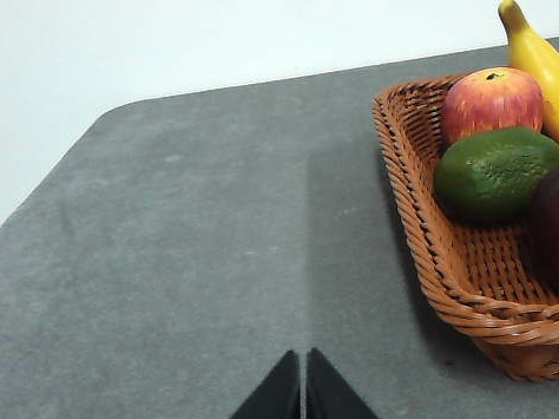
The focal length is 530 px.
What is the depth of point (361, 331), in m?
0.29
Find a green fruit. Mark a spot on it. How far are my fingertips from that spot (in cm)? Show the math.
Where the fingertips would meet: at (307, 365), depth ~ 12.3 cm
Green fruit: at (487, 176), depth ~ 31.1 cm
Forward = object depth - fingertip depth = 31.1 - 12.3 = 18.8 cm
Right of the fingertips ~ 10.6 cm
Down from the fingertips ~ -6.5 cm
Straight-line distance = sqrt(forward**2 + right**2 + down**2) = sqrt(18.8**2 + 10.6**2 + (-6.5)**2) = 22.5 cm
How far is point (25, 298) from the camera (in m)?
0.37
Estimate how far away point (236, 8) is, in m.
0.66
